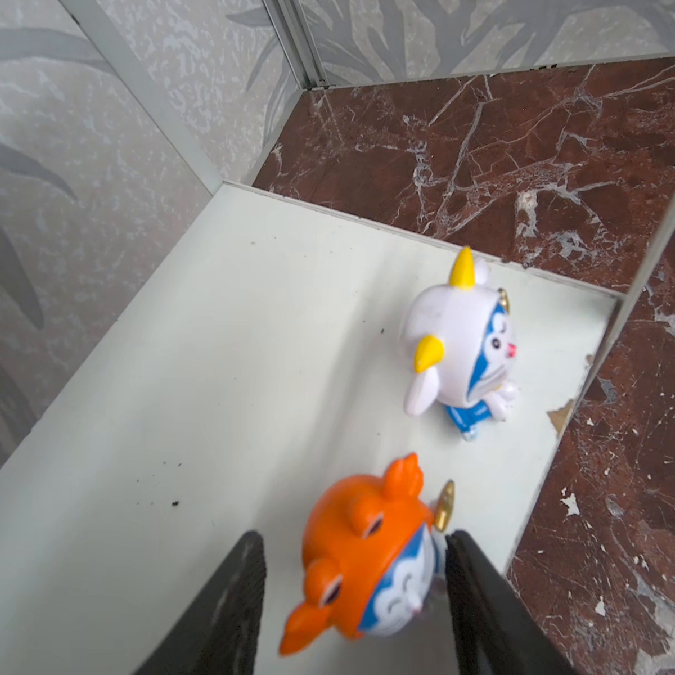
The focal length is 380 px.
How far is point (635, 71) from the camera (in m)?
0.366
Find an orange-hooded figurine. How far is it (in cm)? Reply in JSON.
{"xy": [370, 552], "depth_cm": 7.2}
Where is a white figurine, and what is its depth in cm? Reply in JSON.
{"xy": [457, 324], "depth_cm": 8.5}
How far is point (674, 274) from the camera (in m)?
0.275
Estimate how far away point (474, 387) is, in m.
0.088
